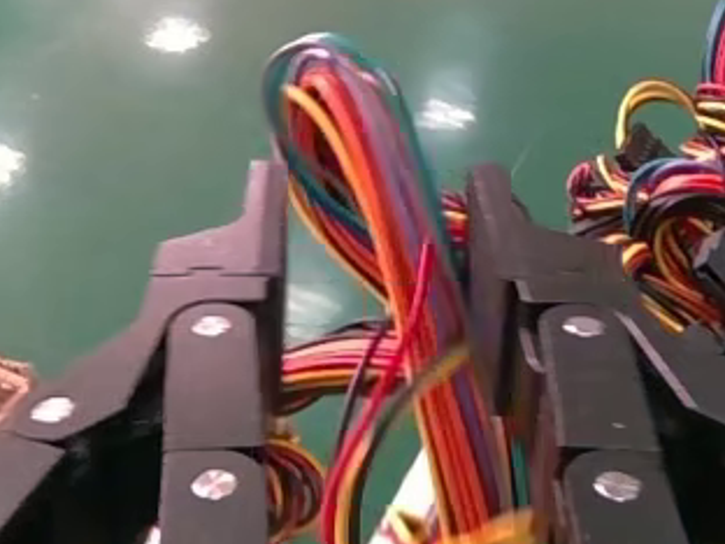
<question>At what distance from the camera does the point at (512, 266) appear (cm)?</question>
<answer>12.9 cm</answer>
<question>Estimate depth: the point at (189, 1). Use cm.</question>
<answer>263.7 cm</answer>
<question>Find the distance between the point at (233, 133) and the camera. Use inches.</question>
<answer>86.8 in</answer>
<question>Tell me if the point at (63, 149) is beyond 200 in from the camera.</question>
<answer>No</answer>
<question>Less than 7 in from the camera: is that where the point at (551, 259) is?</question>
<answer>Yes</answer>
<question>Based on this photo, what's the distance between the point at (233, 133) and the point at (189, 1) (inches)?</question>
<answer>24.7 in</answer>
